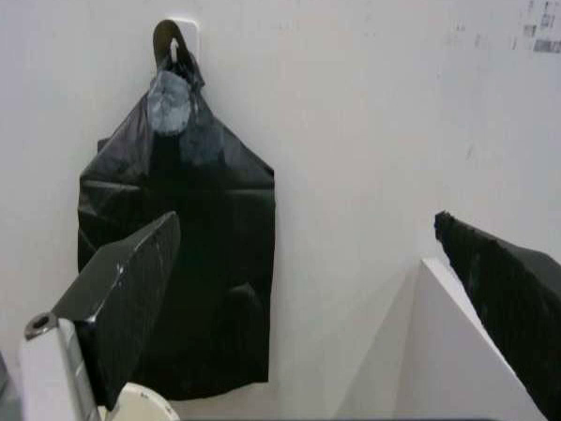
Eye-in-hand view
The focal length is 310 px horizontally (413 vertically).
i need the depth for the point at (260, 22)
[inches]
16.1

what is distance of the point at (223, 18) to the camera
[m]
0.410

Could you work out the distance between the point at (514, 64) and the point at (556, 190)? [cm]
15.0

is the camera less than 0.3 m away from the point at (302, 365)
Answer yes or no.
No.

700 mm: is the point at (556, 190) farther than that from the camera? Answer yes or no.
No.

